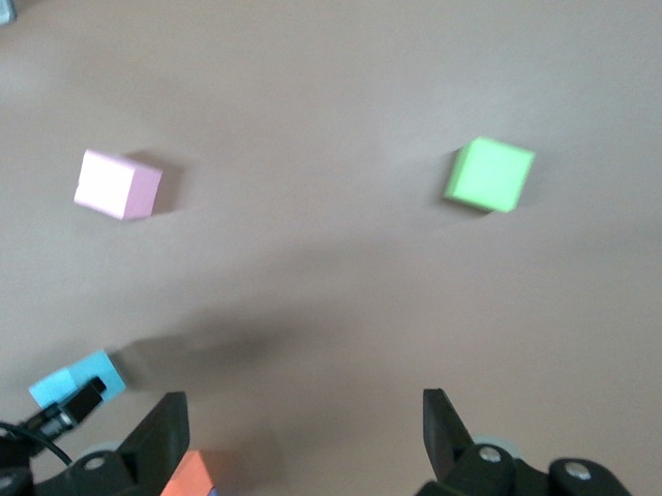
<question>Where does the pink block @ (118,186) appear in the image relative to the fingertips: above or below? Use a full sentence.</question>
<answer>The pink block @ (118,186) appears above the fingertips in the image.</answer>
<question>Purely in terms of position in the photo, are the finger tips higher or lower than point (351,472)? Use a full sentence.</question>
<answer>The finger tips are higher in the photo.</answer>
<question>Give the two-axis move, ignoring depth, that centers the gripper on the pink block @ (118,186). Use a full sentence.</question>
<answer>Aiming the tool tip at the pink block @ (118,186) without moving forward requires 0.226 metres to the left and 0.097 metres up.</answer>
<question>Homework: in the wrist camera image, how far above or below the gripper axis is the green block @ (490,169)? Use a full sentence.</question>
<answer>The end-effector-frame vertical offset from the gripper line to the green block @ (490,169) comes out to 0.112 metres up.</answer>
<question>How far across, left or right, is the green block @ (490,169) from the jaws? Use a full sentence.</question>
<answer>I need to move sideways to line up with the green block @ (490,169), and the move is 0.174 metres to the right.</answer>
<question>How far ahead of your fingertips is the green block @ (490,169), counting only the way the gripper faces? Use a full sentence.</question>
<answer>Ignoring sideways offset, the green block @ (490,169) is ahead of the fingertips along the gripper's axis by 0.257 metres.</answer>
